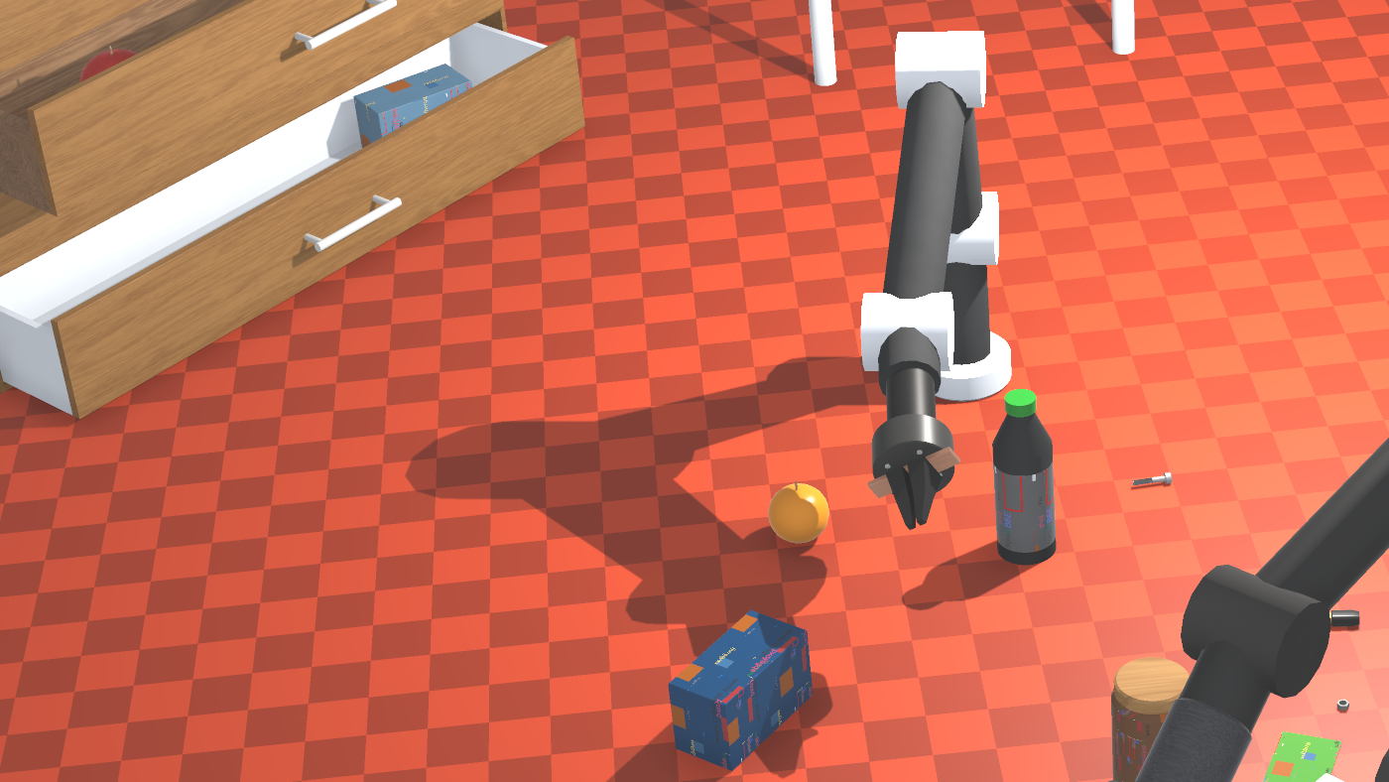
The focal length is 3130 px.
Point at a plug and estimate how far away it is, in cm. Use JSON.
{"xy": [1344, 617], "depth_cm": 291.6}
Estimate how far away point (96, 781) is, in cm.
289.8
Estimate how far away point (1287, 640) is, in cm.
217.0
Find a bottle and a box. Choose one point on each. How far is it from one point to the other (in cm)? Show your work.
Bottle: pixel (1024, 483), depth ≈ 299.9 cm
Box: pixel (740, 690), depth ≈ 280.1 cm
Difference across the image ≈ 32.8 cm
Depth difference = 299.9 - 280.1 = 19.8 cm
Total distance = sqrt(difference across the image^2 + depth difference^2) = sqrt(32.8^2 + 19.8^2) = 38.3 cm
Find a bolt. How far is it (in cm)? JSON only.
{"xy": [1165, 478], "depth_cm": 314.1}
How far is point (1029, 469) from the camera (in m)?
2.99
